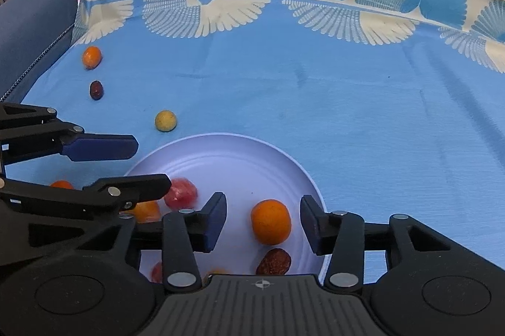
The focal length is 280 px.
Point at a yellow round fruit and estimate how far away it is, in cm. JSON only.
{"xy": [166, 121], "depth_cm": 31.8}
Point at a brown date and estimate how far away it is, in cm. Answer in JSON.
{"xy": [275, 261], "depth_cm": 20.1}
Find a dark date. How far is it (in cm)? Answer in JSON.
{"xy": [96, 90], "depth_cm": 35.5}
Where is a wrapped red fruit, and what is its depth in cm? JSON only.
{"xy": [181, 199], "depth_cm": 22.8}
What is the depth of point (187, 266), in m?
0.062
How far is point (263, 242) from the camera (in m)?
0.218
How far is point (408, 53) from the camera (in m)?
0.414
